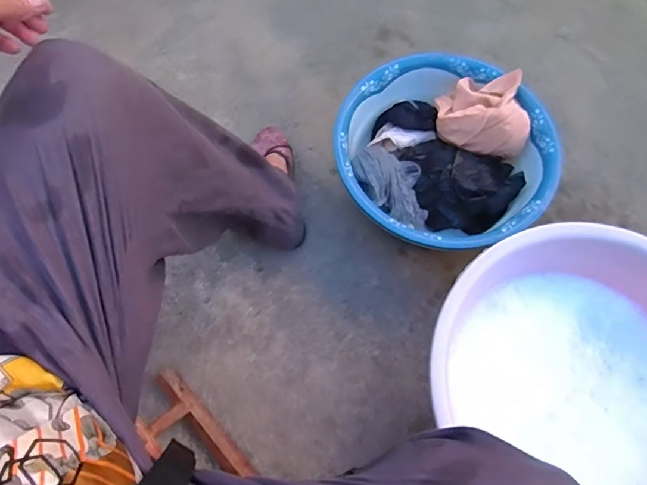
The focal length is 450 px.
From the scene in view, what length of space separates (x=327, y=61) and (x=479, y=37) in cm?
36.0

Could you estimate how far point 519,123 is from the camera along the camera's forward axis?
78.1cm

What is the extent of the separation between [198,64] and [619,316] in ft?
3.164

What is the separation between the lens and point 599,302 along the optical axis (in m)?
0.739

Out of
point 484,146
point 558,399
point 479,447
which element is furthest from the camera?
point 484,146

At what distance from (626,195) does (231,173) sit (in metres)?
0.769

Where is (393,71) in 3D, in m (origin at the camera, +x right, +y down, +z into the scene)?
(0.131, -0.320, 0.838)

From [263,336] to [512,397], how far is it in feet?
1.379

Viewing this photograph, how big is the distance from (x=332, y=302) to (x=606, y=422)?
0.466 meters

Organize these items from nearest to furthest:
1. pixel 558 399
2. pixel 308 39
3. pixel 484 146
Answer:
pixel 558 399, pixel 484 146, pixel 308 39

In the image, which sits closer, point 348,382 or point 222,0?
point 348,382

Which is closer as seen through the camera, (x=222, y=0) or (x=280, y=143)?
(x=280, y=143)

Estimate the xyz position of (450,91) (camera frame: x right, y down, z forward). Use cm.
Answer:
(24.8, -29.4, 87.3)

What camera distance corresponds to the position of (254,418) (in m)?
0.759

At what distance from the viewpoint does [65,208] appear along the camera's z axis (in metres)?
0.412

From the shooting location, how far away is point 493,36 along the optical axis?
1.043 meters

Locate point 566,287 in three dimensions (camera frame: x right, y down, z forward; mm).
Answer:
(402, 74, 743)

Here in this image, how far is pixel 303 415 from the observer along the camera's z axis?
752 mm

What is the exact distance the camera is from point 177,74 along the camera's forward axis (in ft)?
3.261

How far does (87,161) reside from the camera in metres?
0.426

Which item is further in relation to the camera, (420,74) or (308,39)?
(308,39)

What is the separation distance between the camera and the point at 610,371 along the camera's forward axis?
0.710m

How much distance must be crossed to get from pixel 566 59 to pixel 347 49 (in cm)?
49.3
